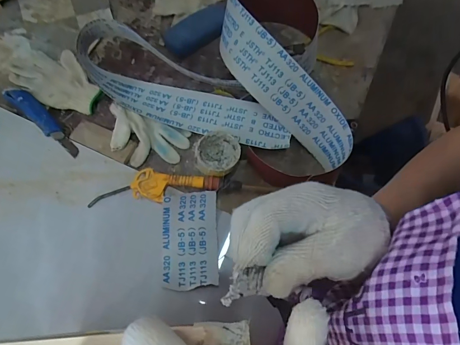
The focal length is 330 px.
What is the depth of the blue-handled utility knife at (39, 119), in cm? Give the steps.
Edges: (8, 89), (78, 152)
Real size parallel to the image plane ≈ 17.8 cm
Apparent size = √((78 − 8)² + (152 − 89)²) = 94 px
Distance = focal length × real size / apparent size = 330 × 17.8 / 94 = 62.5 cm
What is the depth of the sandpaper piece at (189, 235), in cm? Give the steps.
Edges: (187, 192), (190, 290)
Real size parallel to the image plane ≈ 16.4 cm
Apparent size = √((190 − 187)² + (290 − 192)²) = 98 px
Distance = focal length × real size / apparent size = 330 × 16.4 / 98 = 55.2 cm
